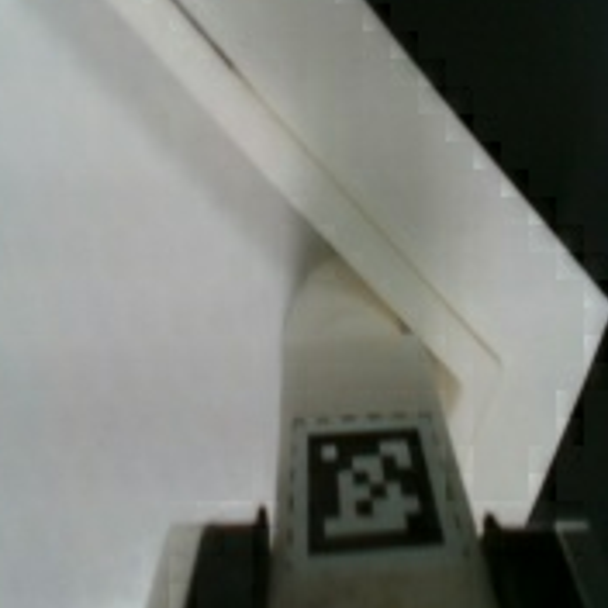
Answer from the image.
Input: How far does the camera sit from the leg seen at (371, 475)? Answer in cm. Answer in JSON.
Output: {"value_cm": 8.6}
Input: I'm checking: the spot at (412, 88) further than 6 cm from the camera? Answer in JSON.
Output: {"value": true}
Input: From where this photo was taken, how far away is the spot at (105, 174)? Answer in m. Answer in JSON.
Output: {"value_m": 0.139}
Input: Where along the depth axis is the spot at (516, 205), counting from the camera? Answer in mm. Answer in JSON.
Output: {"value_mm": 121}
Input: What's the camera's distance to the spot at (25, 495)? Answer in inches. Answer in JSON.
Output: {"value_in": 6.1}
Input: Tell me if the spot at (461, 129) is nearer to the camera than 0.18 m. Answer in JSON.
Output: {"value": true}
